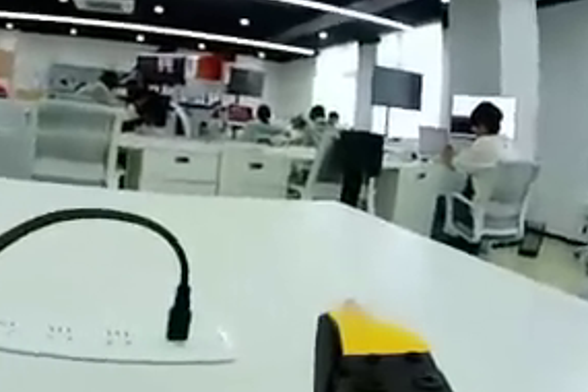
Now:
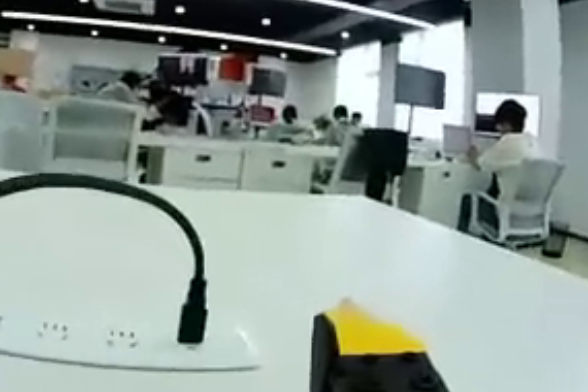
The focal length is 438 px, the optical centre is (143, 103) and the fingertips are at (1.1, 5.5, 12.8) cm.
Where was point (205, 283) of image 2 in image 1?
[189, 289]
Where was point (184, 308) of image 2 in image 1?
[172, 310]
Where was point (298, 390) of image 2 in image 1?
[300, 391]
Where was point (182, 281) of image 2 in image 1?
[169, 287]
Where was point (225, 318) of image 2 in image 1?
[208, 319]
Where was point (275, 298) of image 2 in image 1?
[256, 300]
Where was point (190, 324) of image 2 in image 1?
[177, 324]
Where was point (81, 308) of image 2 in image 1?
[74, 309]
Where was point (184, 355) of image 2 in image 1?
[170, 351]
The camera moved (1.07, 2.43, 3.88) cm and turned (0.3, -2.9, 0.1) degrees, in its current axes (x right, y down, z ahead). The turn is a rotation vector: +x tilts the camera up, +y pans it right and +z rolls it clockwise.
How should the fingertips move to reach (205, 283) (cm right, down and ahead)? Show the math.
Same point in image 1: (189, 289)
Lens distortion: too large to triangulate
Depth by eye ~ 24.8 cm
Right of the camera ~ 3.8 cm
Down from the camera ~ 10.9 cm
Offset = (right, down, depth) - fingertips = (3.8, 10.9, 24.8) - (1.1, 5.5, 12.8) = (2.7, 5.4, 12.0) cm
Between the fingers? no
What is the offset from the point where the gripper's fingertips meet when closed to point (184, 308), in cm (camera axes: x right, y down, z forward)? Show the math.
Same point in image 1: (172, 310)
Lens distortion: noticeable, but triangulation still works here
With the camera's turn undone = (172, 310) rotated by (-0.3, 2.9, -0.1) degrees = (195, 314)
Parallax in x = 195 - 184 = 11 px
Pixels from centre = 195 - 143 = 52 px
Depth = (focal length * move right - pixels from centre * move ahead) / parallax = (438 * 1.07 - 52 * 3.88) / 11 = (468.66 - 201.76) / 11 = 266.9 / 11 = 24.3 cm
Right of the camera ~ 2.5 cm
Down from the camera ~ 12.3 cm
Offset = (right, down, depth) - fingertips = (2.5, 12.3, 24.3) - (1.1, 5.5, 12.8) = (1.4, 6.8, 11.5) cm
Between the fingers? no
